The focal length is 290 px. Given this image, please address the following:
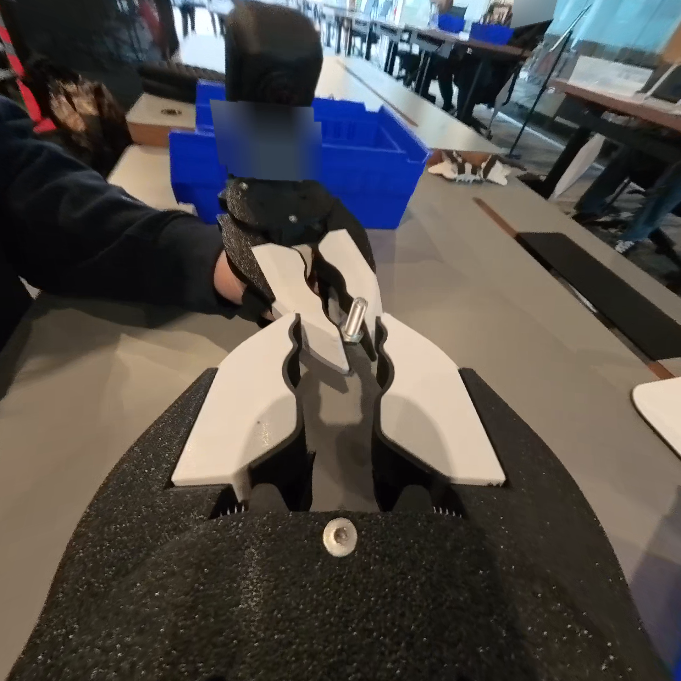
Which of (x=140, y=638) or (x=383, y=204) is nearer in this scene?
(x=140, y=638)

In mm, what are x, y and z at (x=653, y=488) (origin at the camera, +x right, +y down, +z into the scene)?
(237, 112, 216)

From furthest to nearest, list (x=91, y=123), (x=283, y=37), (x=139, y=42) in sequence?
1. (x=139, y=42)
2. (x=91, y=123)
3. (x=283, y=37)

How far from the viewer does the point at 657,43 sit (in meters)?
2.852

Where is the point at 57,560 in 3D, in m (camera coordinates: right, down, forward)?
(-0.146, 0.113, 0.147)

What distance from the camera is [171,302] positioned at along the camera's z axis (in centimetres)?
25.4

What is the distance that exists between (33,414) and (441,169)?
68.2 cm

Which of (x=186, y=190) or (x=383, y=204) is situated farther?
(x=383, y=204)

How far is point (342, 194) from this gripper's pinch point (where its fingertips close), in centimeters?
27.1

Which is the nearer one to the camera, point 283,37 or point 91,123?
point 283,37

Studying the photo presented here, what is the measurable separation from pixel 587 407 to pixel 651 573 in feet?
0.391

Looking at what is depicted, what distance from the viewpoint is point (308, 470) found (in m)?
0.191

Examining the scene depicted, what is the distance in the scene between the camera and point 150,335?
0.242 m

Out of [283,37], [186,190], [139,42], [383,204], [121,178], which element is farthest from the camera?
[139,42]

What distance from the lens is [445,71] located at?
2777mm

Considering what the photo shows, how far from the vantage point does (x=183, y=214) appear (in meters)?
0.248

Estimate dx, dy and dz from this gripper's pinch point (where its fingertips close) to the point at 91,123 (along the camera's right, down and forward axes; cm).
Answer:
(-67.8, -58.1, 63.5)

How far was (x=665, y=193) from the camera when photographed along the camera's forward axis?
147.5 cm

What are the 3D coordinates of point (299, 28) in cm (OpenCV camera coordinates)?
(-1.9, -14.1, 12.9)

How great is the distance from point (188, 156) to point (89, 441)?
273 mm

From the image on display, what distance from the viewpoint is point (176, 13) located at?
2064 mm

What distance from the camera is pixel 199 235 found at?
23.6 cm

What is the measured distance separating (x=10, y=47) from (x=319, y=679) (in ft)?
6.724

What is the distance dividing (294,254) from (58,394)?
194 mm

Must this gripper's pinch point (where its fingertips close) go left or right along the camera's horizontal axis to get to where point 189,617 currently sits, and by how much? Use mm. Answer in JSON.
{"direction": "left", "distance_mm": 21}

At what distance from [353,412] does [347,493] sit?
0.057 m

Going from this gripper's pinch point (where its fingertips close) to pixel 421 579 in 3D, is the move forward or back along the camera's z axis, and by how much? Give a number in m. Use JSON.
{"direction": "back", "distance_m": 0.099}
